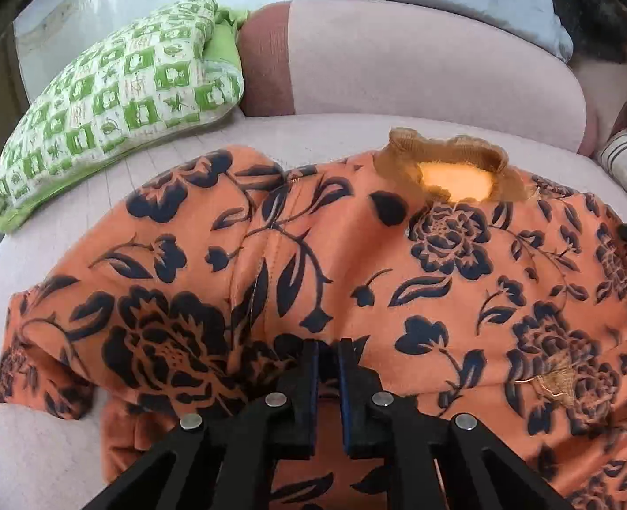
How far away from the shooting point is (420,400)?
0.334 feet

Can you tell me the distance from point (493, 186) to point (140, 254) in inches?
10.77

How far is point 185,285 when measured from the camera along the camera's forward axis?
12.1 centimetres

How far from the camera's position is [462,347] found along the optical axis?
0.373 feet

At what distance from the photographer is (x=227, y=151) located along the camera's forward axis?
15.4 cm

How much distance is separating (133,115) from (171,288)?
0.936 feet

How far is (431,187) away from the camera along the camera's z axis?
198mm

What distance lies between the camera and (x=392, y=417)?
0.064m

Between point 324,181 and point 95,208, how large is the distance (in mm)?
272

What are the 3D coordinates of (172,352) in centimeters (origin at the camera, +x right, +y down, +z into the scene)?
(-6.2, 4.1, 10.1)

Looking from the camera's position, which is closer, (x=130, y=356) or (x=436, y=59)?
(x=130, y=356)

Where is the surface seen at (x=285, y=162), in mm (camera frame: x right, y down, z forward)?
(-29, -93, 262)

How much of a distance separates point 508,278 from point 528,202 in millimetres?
112

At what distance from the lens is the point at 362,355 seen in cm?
11.5

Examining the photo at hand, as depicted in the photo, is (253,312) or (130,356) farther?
(253,312)

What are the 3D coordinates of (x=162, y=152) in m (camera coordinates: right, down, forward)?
(-0.203, -0.141, 0.307)

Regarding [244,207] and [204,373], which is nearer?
[204,373]

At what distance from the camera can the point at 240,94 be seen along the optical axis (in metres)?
0.311

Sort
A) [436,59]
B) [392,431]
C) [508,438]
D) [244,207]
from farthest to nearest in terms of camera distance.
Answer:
[436,59], [244,207], [508,438], [392,431]

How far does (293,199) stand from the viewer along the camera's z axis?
157 millimetres

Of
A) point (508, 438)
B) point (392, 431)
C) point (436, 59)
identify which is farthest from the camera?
point (436, 59)

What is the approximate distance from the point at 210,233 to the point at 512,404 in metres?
0.180

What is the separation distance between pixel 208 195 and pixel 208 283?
50 mm
